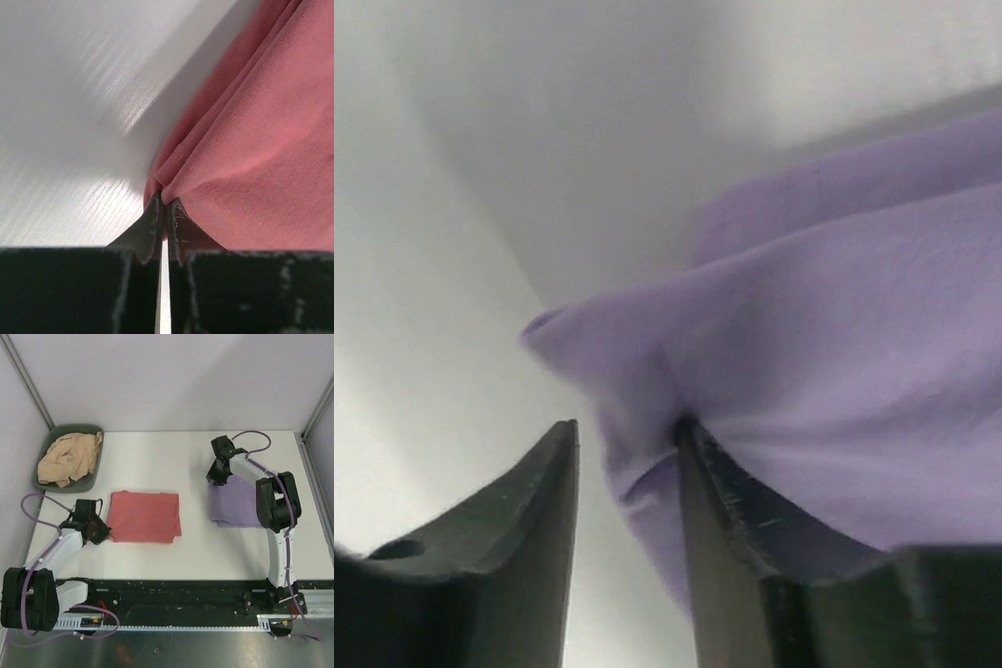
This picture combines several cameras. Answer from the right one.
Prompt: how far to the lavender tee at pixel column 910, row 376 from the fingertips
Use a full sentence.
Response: The lavender tee at pixel column 910, row 376 is located 6.8 cm from the end effector's fingertips.

